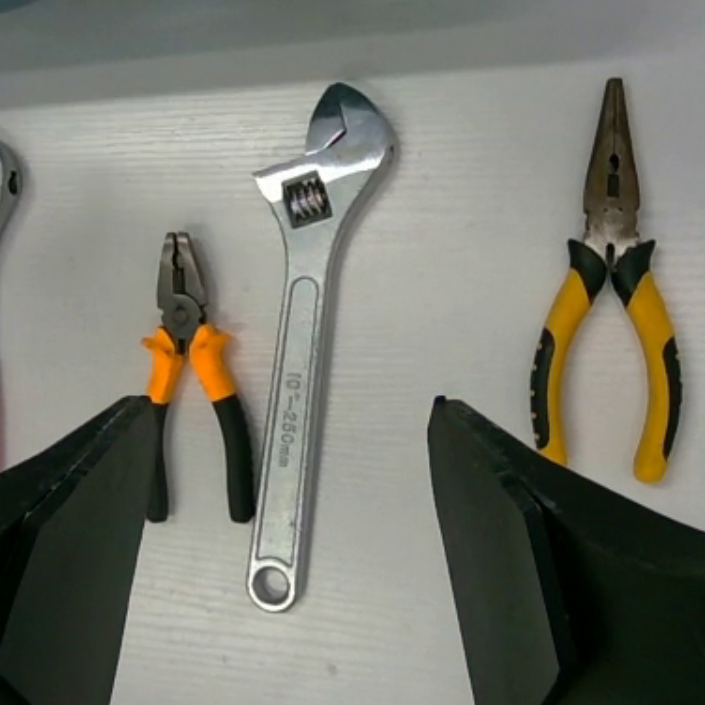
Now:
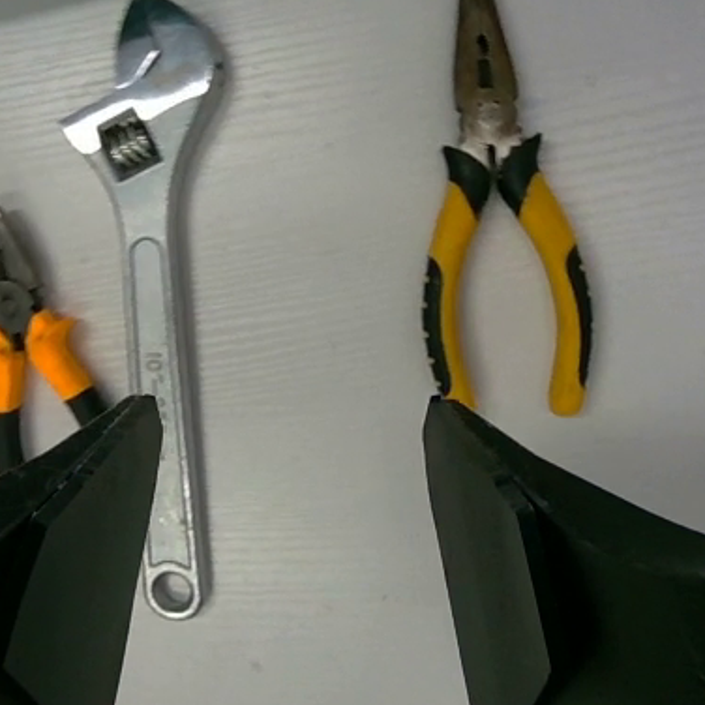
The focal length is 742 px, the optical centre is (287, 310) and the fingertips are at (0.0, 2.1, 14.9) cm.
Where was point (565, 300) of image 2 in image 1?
[659, 383]
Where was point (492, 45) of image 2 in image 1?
[622, 164]
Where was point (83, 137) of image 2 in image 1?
[270, 189]
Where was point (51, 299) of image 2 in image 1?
[214, 316]
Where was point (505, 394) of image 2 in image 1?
[595, 456]
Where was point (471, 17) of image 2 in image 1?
[607, 139]
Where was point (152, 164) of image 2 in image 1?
[323, 218]
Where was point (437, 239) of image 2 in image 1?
[553, 313]
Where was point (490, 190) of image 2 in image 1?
[605, 280]
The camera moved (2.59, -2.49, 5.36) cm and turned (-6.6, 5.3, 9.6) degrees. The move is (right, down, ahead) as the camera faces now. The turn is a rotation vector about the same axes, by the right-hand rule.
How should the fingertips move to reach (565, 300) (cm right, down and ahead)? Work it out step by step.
Same point in image 1: (659, 383)
Lens distortion: small
With the camera's turn undone = (659, 383) rotated by (6.6, -5.3, -9.6) degrees = (577, 242)
Shift in y = 242 - 300 = -58 px
Pixels from centre = 242 - 310 = -68 px
Depth = (focal length * move down - pixels from centre * move ahead) / shift = (742 * (-2.49) - (-68) * 5.36) / (-58) = (-1847.58 - (-364.48)) / (-58) = -1483.1 / (-58) = 25.6 cm
Right of the camera = (x - centre x) * depth / focal length = (565 - 287) * 25.6 / 742 = 9.6 cm
Down from the camera = (y - centre y) * depth / focal length = (300 - 310) * 25.6 / 742 = -0.3 cm
Offset = (right, down, depth) - fingertips = (9.6, -0.3, 25.6) - (0.0, 2.1, 14.9) = (9.6, -2.4, 10.7) cm
Between the fingers? no
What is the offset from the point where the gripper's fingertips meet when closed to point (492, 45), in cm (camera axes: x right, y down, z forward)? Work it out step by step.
Same point in image 1: (622, 164)
Lens distortion: small, but there's too little parallax to triangulate reliably
Estimated depth ≈ 24.8 cm
Right of the camera = (x - centre x) * depth / focal length = (492 - 287) * 24.8 / 742 = 6.9 cm
Down from the camera = (y - centre y) * depth / focal length = (45 - 310) * 24.8 / 742 = -8.9 cm
Offset = (right, down, depth) - fingertips = (6.9, -8.9, 24.8) - (0.0, 2.1, 14.9) = (6.9, -11.0, 9.9) cm
Between the fingers? no
